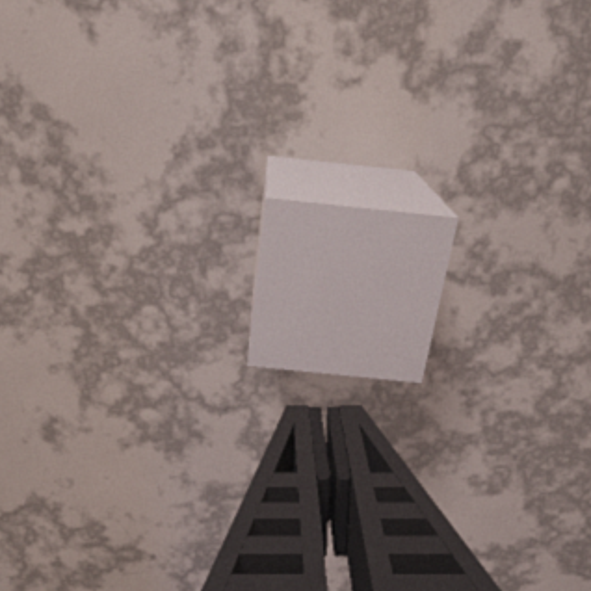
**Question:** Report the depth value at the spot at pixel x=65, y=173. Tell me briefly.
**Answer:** Roughly 0.219 m.

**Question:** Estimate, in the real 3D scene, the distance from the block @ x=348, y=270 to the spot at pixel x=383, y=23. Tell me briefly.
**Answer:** Approximately 0.091 m.

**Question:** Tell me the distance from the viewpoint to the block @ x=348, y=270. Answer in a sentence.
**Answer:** That's 0.180 m.

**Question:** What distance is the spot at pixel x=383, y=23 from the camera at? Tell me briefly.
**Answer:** Somewhere near 0.200 m.

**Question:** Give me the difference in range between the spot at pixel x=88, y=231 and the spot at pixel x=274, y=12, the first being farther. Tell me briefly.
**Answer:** 0.033 m.

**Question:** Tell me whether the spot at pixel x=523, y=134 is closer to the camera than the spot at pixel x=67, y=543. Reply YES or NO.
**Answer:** YES.

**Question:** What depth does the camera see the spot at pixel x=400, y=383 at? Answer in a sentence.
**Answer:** That's 0.265 m.

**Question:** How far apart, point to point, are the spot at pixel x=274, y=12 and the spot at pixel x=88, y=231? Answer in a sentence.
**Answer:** The distance is about 0.110 m.

